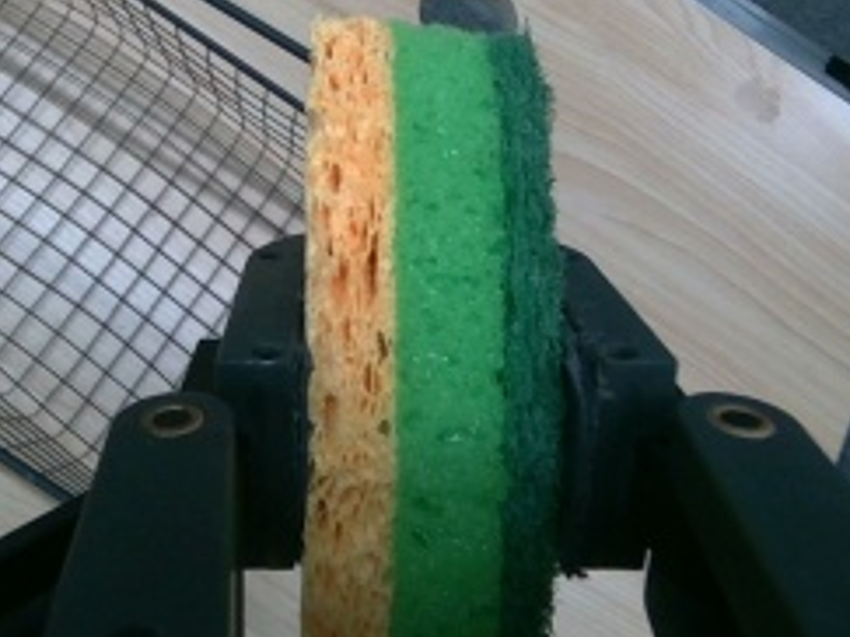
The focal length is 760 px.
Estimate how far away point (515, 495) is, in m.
0.073
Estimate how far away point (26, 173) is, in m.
0.312
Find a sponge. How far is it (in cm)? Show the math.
Pixel: (435, 257)
Edge pixels: (308, 340), (557, 343)
Span in the image = √((557 − 308)² + (343 − 340)²) = 249 px
True span ≈ 2.5 cm
Distance = focal length × true span ÷ span in the image = 760 × 2.5 ÷ 249 = 7.6 cm
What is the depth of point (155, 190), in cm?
31.9
